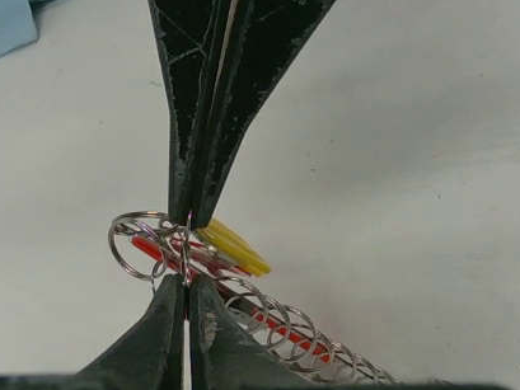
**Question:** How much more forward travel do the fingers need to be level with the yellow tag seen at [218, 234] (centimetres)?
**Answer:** 2.0 centimetres

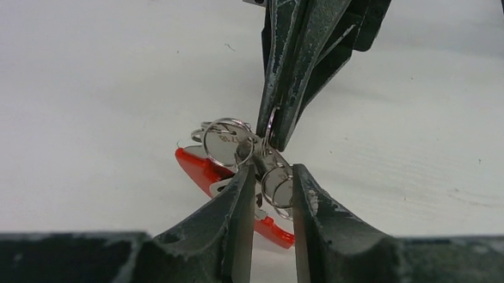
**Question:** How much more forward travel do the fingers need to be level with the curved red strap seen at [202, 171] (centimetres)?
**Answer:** 1.8 centimetres

